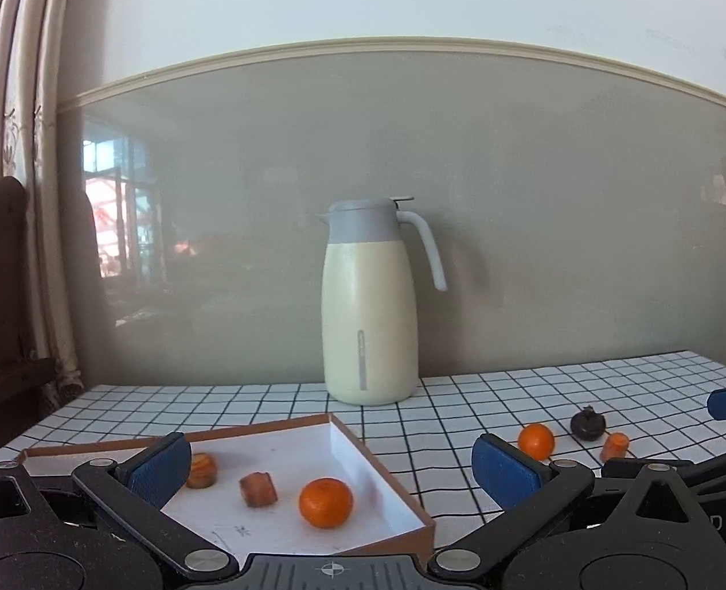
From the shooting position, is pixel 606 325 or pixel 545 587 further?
pixel 606 325

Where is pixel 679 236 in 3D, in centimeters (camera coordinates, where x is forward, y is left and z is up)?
(70.2, -64.8, 13.5)

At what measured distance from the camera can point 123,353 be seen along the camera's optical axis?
2.323 ft

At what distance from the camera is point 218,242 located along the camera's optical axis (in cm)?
69.2

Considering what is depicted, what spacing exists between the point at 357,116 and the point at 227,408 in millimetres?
503

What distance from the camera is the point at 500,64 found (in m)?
0.666

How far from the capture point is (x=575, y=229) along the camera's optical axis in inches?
27.48

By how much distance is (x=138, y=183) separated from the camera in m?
0.678

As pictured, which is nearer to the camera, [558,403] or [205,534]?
[205,534]

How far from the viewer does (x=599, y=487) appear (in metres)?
0.083

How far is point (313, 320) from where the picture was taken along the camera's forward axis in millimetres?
706

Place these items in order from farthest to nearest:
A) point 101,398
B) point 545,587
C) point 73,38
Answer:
1. point 73,38
2. point 101,398
3. point 545,587

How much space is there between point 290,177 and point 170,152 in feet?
0.737

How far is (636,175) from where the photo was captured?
68.9cm

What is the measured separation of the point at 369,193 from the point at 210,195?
0.266 m

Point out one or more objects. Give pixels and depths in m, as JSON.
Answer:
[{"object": "dark fruit", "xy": [587, 425], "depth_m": 0.415}, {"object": "grey lid", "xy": [364, 223], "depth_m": 0.556}]

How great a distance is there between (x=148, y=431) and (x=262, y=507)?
0.248m

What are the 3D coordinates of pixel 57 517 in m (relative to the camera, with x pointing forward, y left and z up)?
(0.057, 0.056, -0.040)
